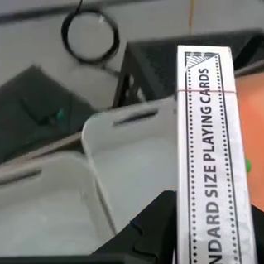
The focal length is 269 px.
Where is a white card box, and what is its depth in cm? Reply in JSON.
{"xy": [211, 165], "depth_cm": 6.7}
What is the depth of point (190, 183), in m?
0.07
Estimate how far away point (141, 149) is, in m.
0.35
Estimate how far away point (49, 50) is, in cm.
131.5
